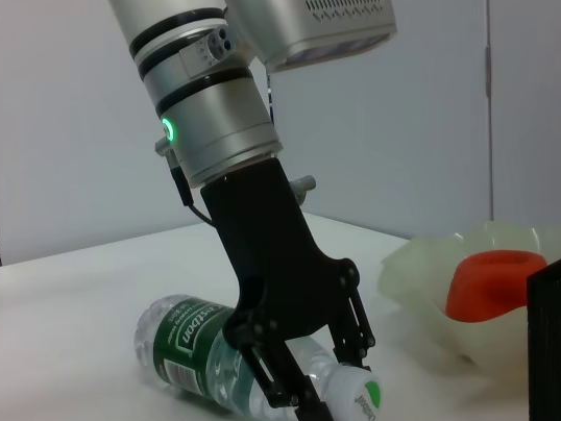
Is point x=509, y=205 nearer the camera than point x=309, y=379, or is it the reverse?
In this photo, of point x=509, y=205 and point x=309, y=379, the one closer to the camera is point x=309, y=379.
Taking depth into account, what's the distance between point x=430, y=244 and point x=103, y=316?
The real-world distance between point x=430, y=244 and point x=103, y=316 is approximately 30.4 cm.
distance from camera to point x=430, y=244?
The estimated depth of point x=430, y=244 from the camera is 53.2 cm.
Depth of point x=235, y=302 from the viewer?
The camera sees point x=235, y=302 at a depth of 59.5 cm.
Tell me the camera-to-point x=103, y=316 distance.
The distance from the camera to point x=103, y=316 is 59.1 cm.
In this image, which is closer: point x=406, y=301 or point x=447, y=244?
Of point x=406, y=301 and point x=447, y=244, the one in front from the camera's view is point x=406, y=301.
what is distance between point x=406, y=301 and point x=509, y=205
Point x=406, y=301 and point x=509, y=205 are 23.4 cm apart.
